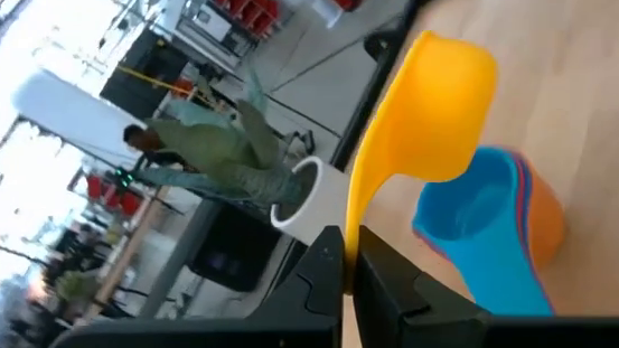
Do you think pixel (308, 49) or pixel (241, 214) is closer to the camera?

Pixel (241, 214)

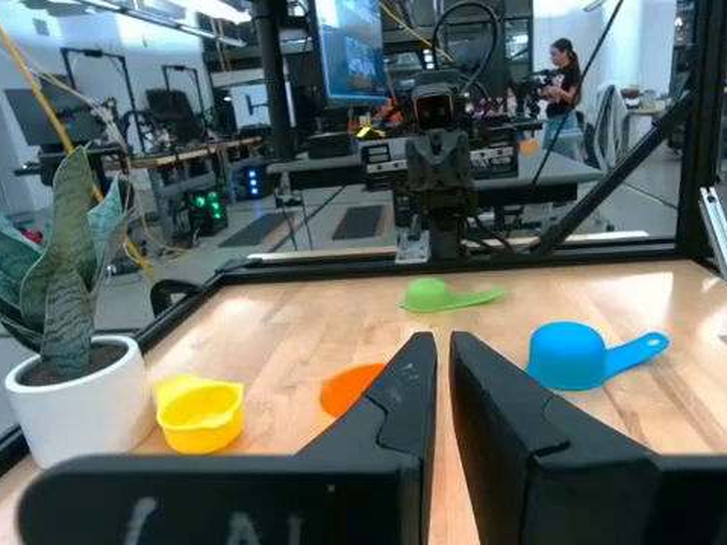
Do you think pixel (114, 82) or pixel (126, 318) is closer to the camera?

Pixel (126, 318)

